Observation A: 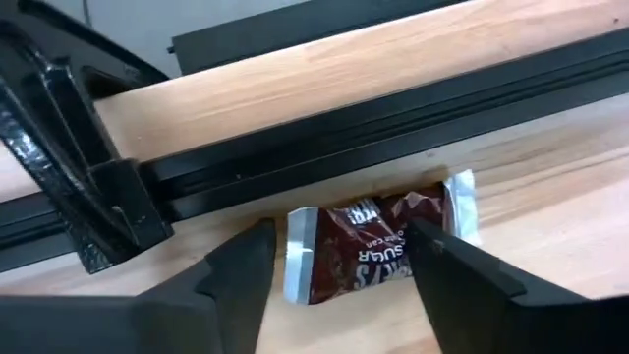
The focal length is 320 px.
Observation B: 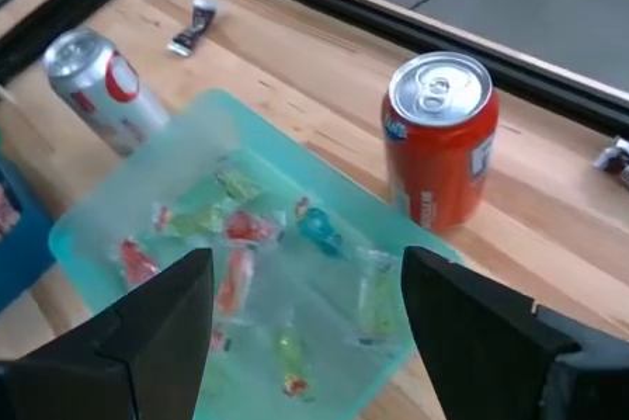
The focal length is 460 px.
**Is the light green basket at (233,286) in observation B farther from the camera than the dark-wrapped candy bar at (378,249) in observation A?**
yes

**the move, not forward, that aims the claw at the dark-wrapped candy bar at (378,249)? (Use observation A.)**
right 1.0 centimetres, down 0.2 centimetres

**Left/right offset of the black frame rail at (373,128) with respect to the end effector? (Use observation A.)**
right 0.6 centimetres

